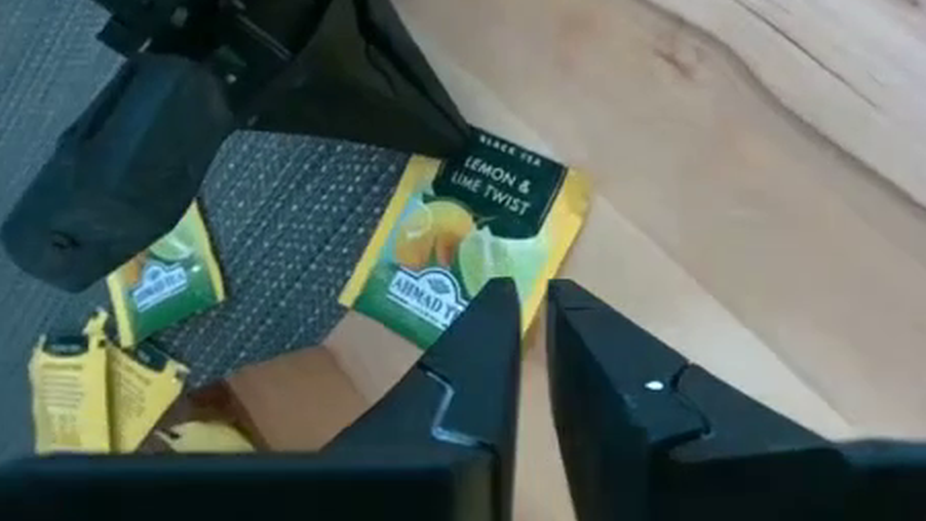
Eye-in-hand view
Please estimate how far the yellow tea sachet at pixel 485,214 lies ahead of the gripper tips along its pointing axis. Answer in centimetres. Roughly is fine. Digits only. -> 12
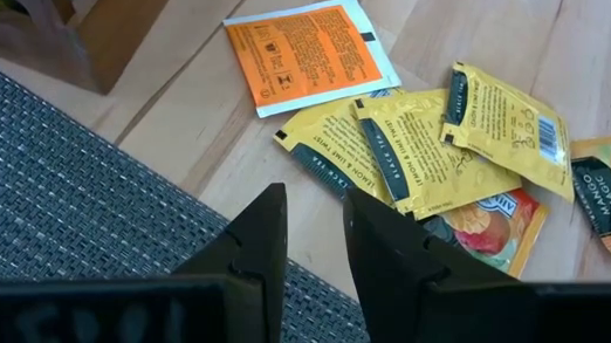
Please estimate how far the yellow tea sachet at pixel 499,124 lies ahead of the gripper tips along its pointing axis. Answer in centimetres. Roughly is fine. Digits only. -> 10
